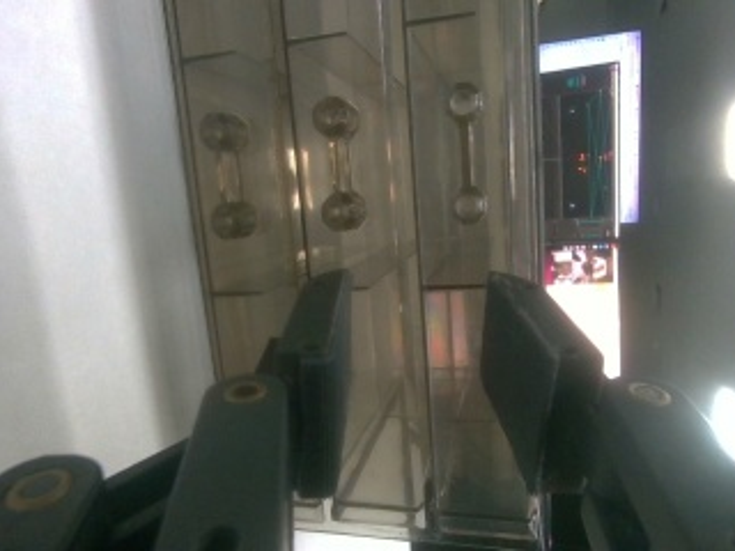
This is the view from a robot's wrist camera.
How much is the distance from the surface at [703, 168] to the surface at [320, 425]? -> 141 inches or so.
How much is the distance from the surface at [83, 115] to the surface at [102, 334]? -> 2 inches or so.
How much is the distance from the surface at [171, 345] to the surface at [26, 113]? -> 3 inches or so.
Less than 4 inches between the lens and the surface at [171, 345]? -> No
